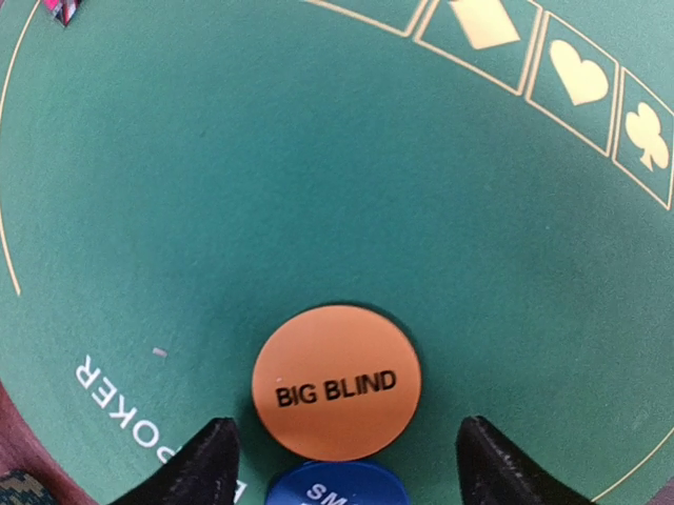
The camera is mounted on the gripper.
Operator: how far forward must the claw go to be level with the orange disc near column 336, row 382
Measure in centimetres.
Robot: 1.2 centimeters
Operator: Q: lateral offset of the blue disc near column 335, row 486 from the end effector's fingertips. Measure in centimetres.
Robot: 0.4 centimeters to the left
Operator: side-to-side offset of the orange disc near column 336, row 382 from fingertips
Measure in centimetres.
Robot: 0.3 centimeters to the left
